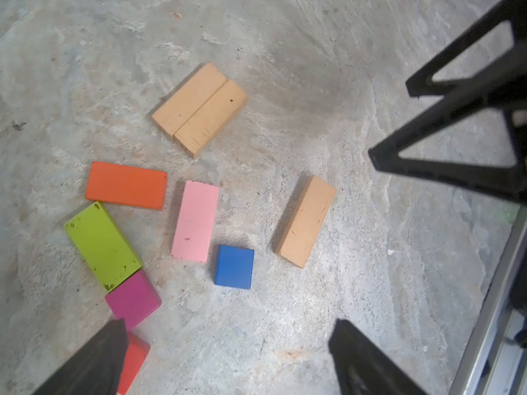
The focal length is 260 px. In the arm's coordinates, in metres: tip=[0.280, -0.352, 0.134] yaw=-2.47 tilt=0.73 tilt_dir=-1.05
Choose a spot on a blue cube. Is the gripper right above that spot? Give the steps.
Blue cube: at (235, 263)
Going straight down, the gripper lands at: (205, 290)
Offset right in the picture: about 0.022 m
Offset up in the picture: about 0.020 m
Picture right, in the arm's axes = (cos(yaw), sin(yaw)) = (cos(-2.47), sin(-2.47)) = (-0.783, -0.622)
Picture up, in the arm's axes = (-sin(yaw), cos(yaw)) = (0.622, -0.783)
Move = offset right * picture right + offset up * picture up = 0.022 * (-0.783, -0.622) + 0.020 * (0.622, -0.783) = (-0.005, -0.029) m
New position = tip + move = (0.280, -0.352) + (-0.005, -0.029) = (0.275, -0.381) m
Length of the move = sqrt((-0.005)^2 + (-0.029)^2) = 0.029 m
Lined up (within 0.02 m)? 0.029 >= 0.02, so no
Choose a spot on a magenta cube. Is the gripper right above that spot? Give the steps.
Magenta cube: at (132, 300)
Going straight down, the gripper lands at: (205, 290)
Offset right in the picture: about -0.056 m
Offset up in the picture: about -0.004 m
Picture right, in the arm's axes = (cos(yaw), sin(yaw)) = (cos(-2.47), sin(-2.47)) = (-0.783, -0.622)
Picture up, in the arm's axes = (-sin(yaw), cos(yaw)) = (0.622, -0.783)
Move = offset right * picture right + offset up * picture up = -0.056 * (-0.783, -0.622) + (-0.004) * (0.622, -0.783) = (0.041, 0.038) m
New position = tip + move = (0.280, -0.352) + (0.041, 0.038) = (0.321, -0.314) m
Length of the move = sqrt(0.041^2 + 0.038^2) = 0.056 m
Lined up (within 0.02 m)? 0.056 >= 0.02, so no
